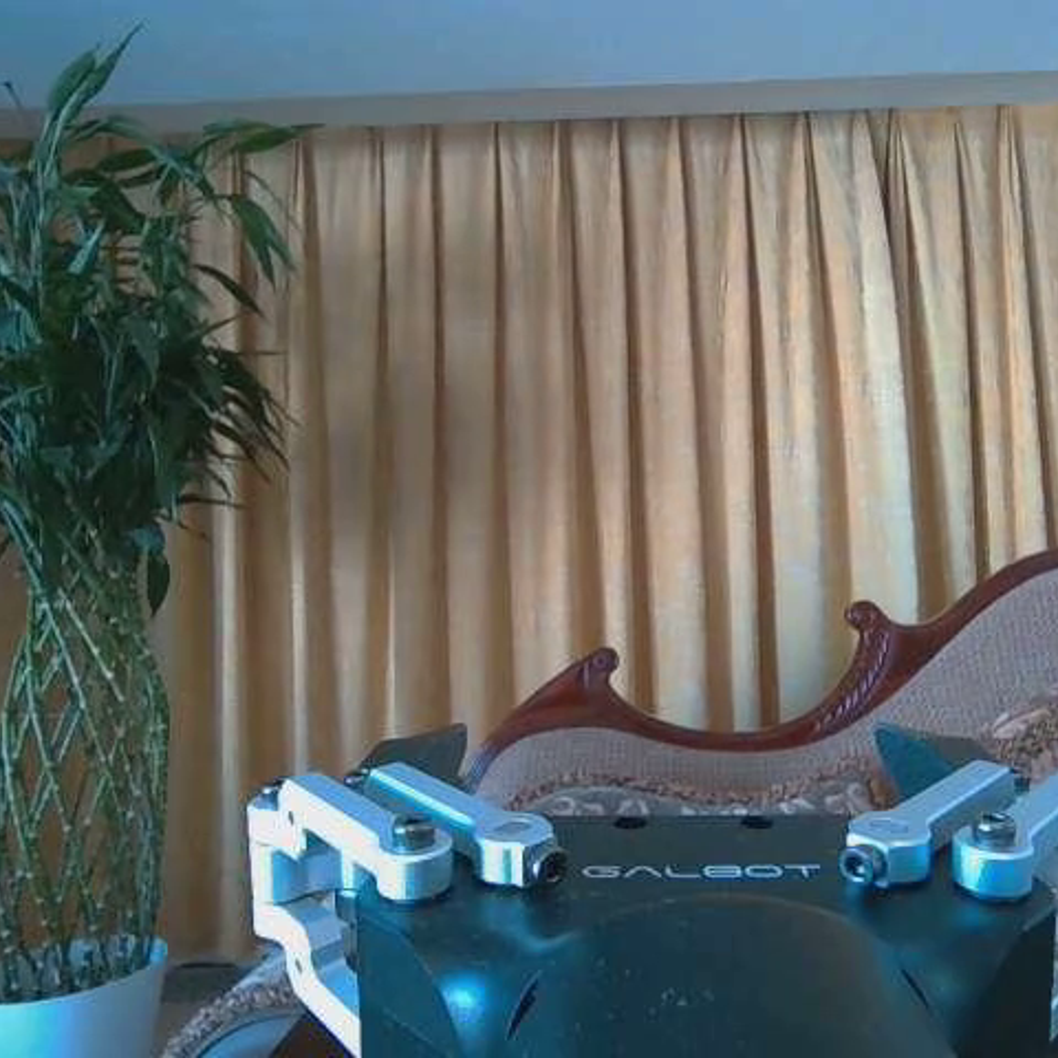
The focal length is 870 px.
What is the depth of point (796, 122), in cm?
243.5
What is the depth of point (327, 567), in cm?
237.8
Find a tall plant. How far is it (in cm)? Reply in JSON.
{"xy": [89, 402], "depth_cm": 162.2}
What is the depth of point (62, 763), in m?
1.647
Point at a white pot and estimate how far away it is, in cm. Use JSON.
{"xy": [109, 1019], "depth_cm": 157.0}
